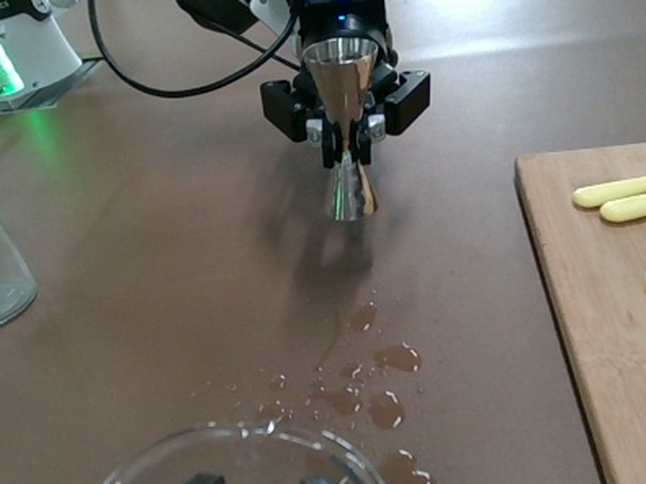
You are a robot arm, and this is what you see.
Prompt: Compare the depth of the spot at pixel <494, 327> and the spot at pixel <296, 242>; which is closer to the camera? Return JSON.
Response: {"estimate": "spot at pixel <494, 327>"}

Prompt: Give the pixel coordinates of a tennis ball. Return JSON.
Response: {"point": null}

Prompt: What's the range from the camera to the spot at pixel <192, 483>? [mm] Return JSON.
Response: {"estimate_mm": 136}

